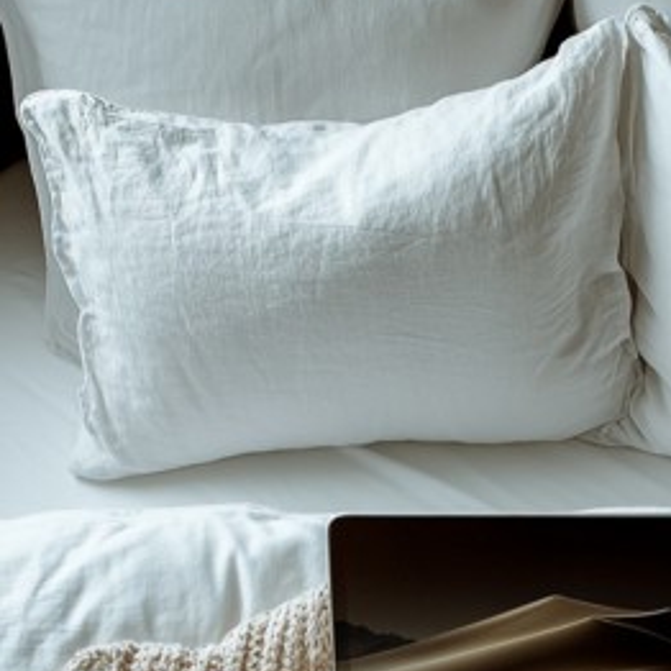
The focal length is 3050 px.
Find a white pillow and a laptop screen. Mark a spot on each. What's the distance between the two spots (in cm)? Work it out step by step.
White pillow: pixel (344, 270), depth ≈ 213.4 cm
Laptop screen: pixel (618, 656), depth ≈ 185.5 cm
Gap across the image ≈ 32.8 cm
Depth gap = 213.4 - 185.5 = 27.9 cm
Straight-line distance = sqrt(gap across the image^2 + depth gap^2) = sqrt(32.8^2 + 27.9^2) = 43.1 cm
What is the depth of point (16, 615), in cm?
199.6
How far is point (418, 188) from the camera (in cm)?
213.1
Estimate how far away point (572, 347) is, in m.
2.212
